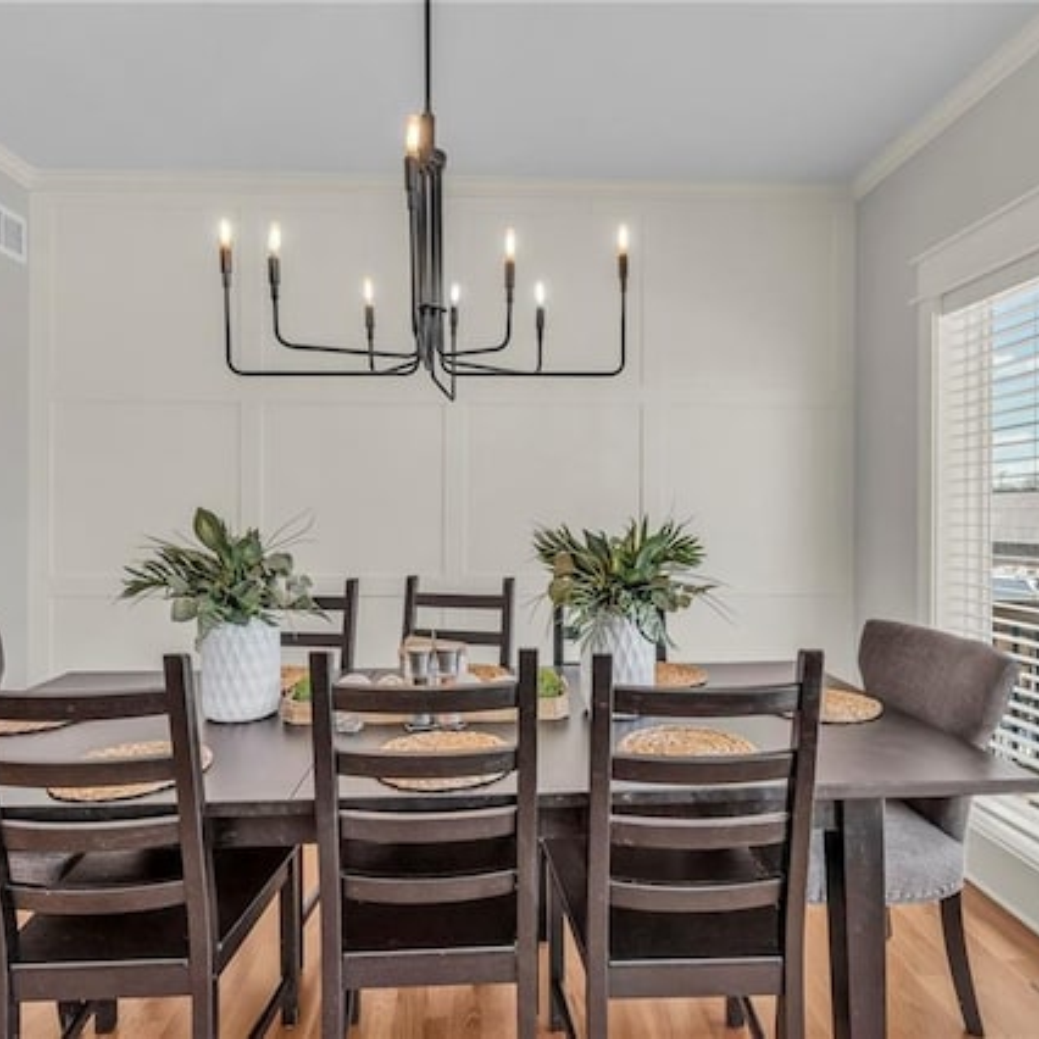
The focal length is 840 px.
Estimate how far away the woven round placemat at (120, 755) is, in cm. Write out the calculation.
Opposite edges: (47, 790), (212, 752)
Physical span ≈ 30.4 cm
Span in pixels = sqrt((212 - 47)^2 + (790 - 752)^2) = 169 px
Distance from the camera = focal length * physical span / span in pixels = 840 * 30.4 / 169 = 151.1 cm
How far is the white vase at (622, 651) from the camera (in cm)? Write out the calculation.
Opposite edges: (581, 650), (657, 650)
Physical span ≈ 18.1 cm
Span in pixels = 657 - 581 = 76 px
Distance from the camera = focal length * physical span / span in pixels = 840 * 18.1 / 76 = 200.1 cm
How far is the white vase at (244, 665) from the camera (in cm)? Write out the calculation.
Opposite edges: (239, 623), (239, 723)
Physical span ≈ 23.4 cm
Span in pixels = 723 - 623 = 100 px
Distance from the camera = focal length * physical span / span in pixels = 840 * 23.4 / 100 = 196.6 cm
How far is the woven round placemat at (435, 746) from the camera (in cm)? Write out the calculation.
Opposite edges: (384, 745), (505, 745)
Physical span ≈ 24.6 cm
Span in pixels = 505 - 384 = 121 px
Distance from the camera = focal length * physical span / span in pixels = 840 * 24.6 / 121 = 170.8 cm
